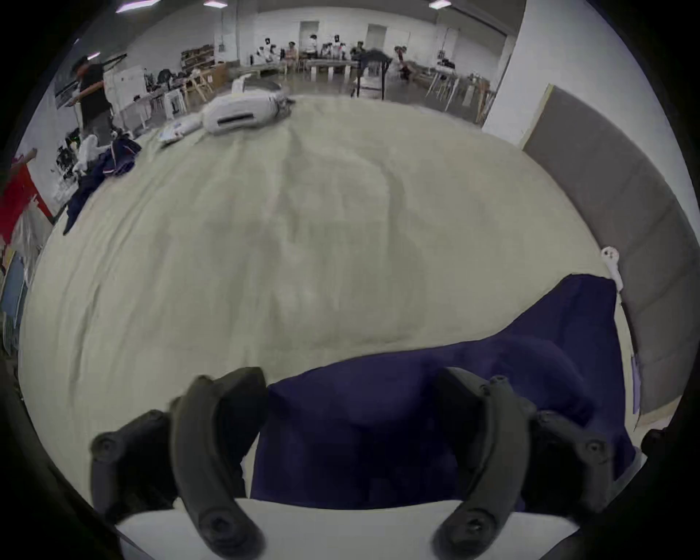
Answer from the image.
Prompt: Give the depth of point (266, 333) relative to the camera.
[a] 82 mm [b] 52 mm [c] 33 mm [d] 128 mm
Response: [d]

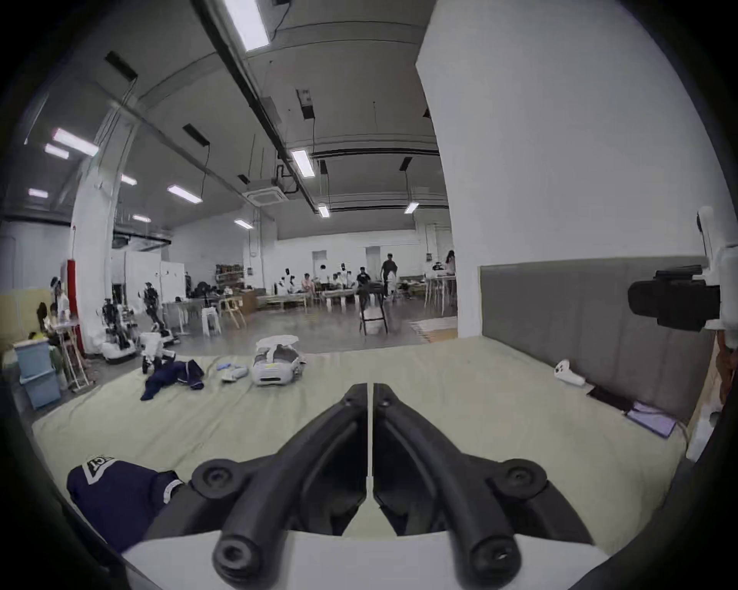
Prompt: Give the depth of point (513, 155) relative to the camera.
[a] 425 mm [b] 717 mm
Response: [b]

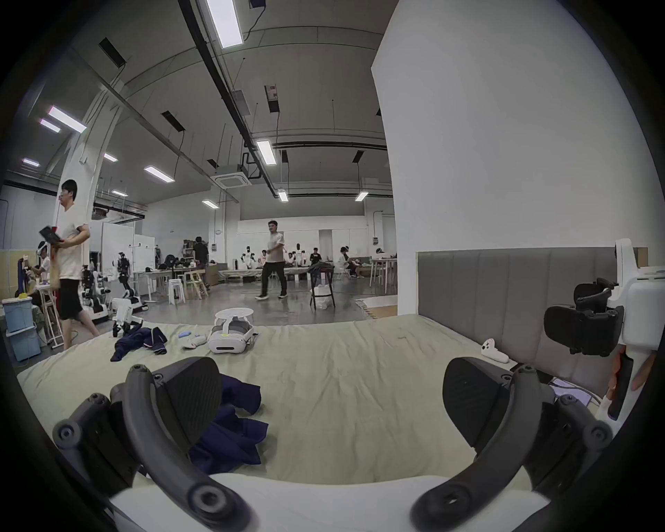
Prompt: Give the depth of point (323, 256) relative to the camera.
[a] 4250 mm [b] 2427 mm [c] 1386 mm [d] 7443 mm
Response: [d]

